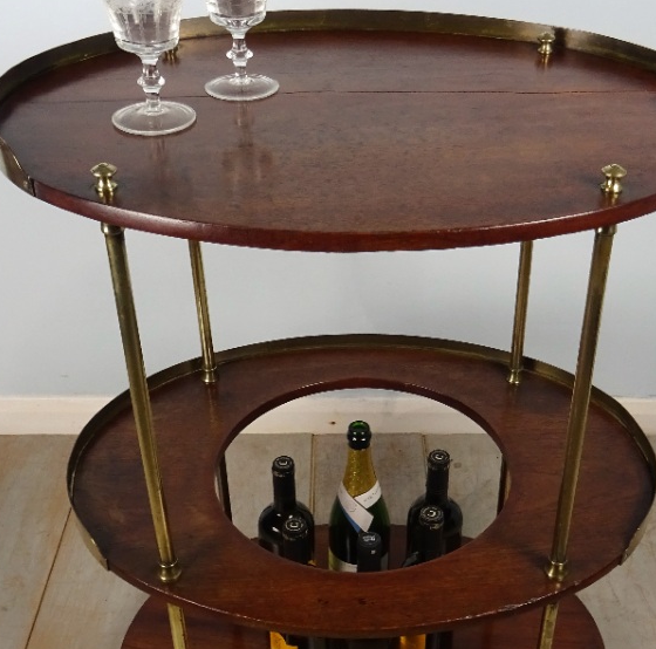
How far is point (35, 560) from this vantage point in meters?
1.81

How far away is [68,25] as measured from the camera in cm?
173

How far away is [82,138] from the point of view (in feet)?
3.57

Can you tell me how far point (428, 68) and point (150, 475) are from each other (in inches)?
22.9

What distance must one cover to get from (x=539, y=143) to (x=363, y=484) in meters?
0.60

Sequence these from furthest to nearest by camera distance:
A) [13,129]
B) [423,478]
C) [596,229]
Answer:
[423,478] > [13,129] > [596,229]

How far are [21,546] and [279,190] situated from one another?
1.12 metres

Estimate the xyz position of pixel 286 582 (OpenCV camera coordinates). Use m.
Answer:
(-0.05, 0.30, 1.22)

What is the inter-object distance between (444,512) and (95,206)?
0.75m

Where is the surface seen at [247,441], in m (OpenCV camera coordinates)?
(-0.16, 0.23, 2.10)

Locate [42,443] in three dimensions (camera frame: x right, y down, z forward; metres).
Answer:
(-0.57, 0.24, 2.10)

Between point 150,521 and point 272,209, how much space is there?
1.69ft

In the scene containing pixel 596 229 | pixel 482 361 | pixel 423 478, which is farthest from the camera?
pixel 423 478

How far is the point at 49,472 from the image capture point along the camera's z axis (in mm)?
2019

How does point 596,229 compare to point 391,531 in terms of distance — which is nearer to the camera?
point 596,229

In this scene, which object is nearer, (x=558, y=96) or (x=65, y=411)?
(x=558, y=96)

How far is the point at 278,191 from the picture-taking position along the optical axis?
38.1 inches

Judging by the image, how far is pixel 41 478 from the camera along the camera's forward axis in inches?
78.8

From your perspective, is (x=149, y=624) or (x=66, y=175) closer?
(x=66, y=175)

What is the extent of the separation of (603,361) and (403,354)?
2.12 feet

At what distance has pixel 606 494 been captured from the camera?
1.30m

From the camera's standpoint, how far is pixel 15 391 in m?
2.11

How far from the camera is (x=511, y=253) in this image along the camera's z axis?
1907 millimetres
